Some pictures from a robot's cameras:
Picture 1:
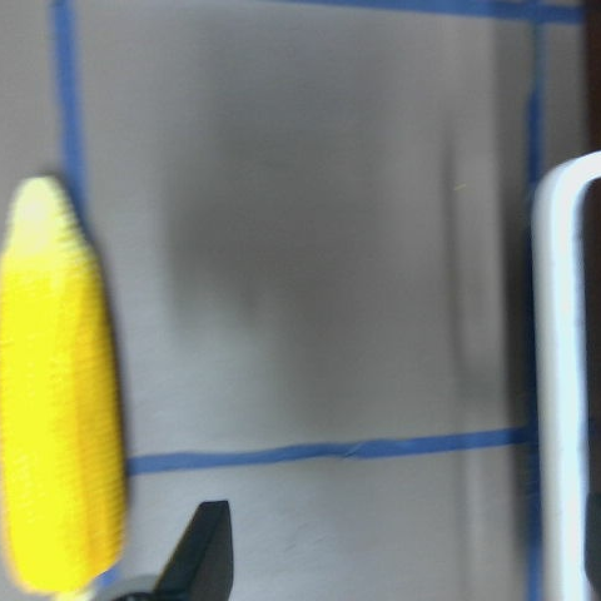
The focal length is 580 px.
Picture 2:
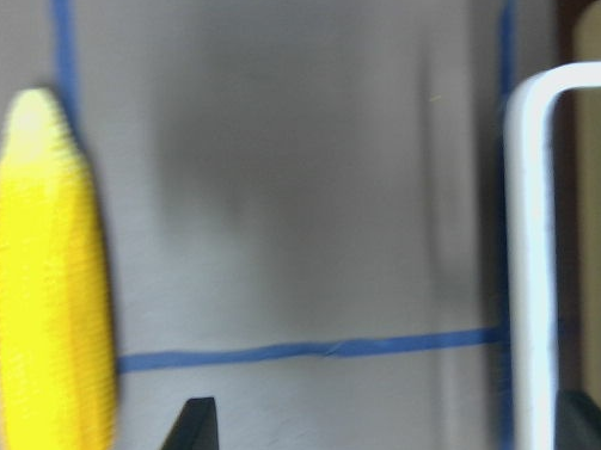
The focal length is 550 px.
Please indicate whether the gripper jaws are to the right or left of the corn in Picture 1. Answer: Right.
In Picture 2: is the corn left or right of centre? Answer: Left.
